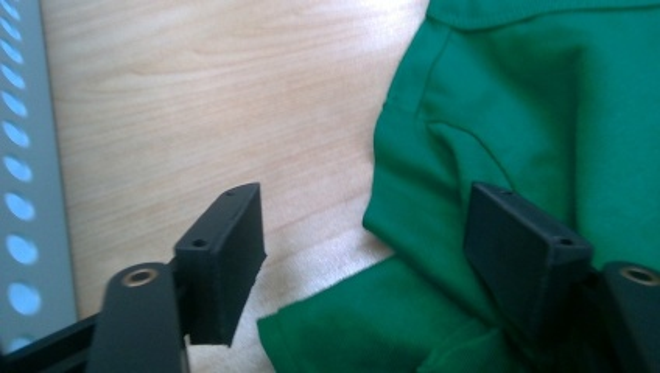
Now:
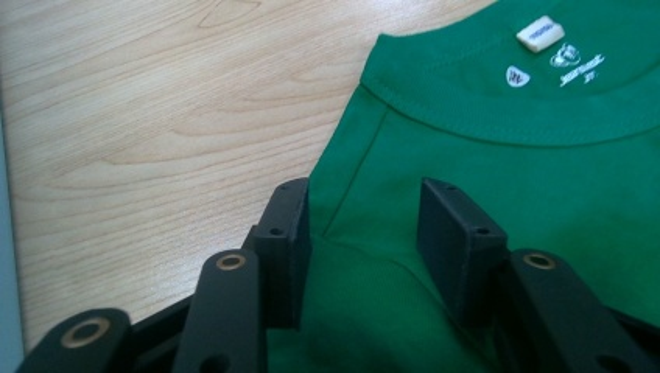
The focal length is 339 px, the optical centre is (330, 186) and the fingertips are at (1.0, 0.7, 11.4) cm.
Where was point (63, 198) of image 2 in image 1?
[97, 98]
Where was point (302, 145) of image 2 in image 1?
[304, 60]
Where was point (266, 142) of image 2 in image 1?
[274, 57]
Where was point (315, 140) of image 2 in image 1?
[314, 56]
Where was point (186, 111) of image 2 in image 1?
[204, 36]
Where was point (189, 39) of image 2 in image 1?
out of view
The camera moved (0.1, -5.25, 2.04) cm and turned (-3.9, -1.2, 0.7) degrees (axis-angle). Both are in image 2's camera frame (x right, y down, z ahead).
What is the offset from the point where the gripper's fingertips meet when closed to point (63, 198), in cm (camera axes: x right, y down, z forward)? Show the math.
Match in image 1: (97, 98)
Lens distortion: small
With the camera's turn undone = (97, 98) rotated by (3.9, 1.2, -0.7) degrees = (102, 77)
Shift in y = 77 − 198 = -121 px
Pixels from centre = 77 − 186 = -109 px
Depth = (focal length × move down − pixels from centre × move ahead) / shift = (339 × (-5.25) − (-109) × 2.04) / (-121) = (-1779.75 − (-222.36)) / (-121) = -1557.39 / (-121) = 12.9 cm
Right of the camera ≈ -10.3 cm
Down from the camera ≈ 0.4 cm
Offset = (right, down, depth) − fingertips = (-10.3, 0.4, 12.9) − (1.0, 0.7, 11.4) = (-11.3, -0.3, 1.5) cm
Is that point where the fingertips would close? no
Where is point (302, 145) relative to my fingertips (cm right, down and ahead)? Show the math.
Match in image 1: (304, 60)
Lens distortion: small
With the camera's turn undone = (304, 60) rotated by (3.9, 1.2, -0.7) degrees = (309, 34)
Shift in y = 34 − 145 = -111 px
Pixels from centre = 34 − 186 = -152 px
Depth = (focal length × move down − pixels from centre × move ahead) / shift = (339 × (-5.25) − (-152) × 2.04) / (-111) = (-1779.75 − (-310.08)) / (-111) = -1469.67 / (-111) = 13.2 cm
Right of the camera = (x − centre x) × depth / focal length = (302 − 330) × 13.2 / 339 = -1.1 cm
Down from the camera = (y − centre y) × depth / focal length = (145 − 186) × 13.2 / 339 = -1.6 cm
Offset = (right, down, depth) − fingertips = (-1.1, -1.6, 13.2) − (1.0, 0.7, 11.4) = (-2.1, -2.3, 1.8) cm
Is that point where the fingertips would close? no
